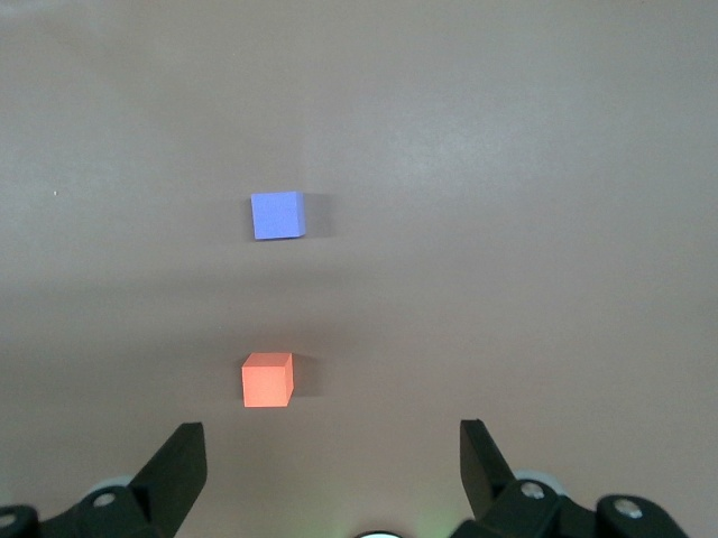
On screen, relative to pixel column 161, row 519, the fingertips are higher.
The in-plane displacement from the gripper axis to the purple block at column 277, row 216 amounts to 9.6 cm to the left and 8.3 cm up.
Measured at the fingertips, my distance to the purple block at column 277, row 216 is 44.1 cm.
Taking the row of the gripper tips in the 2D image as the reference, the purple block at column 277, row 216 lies above it.
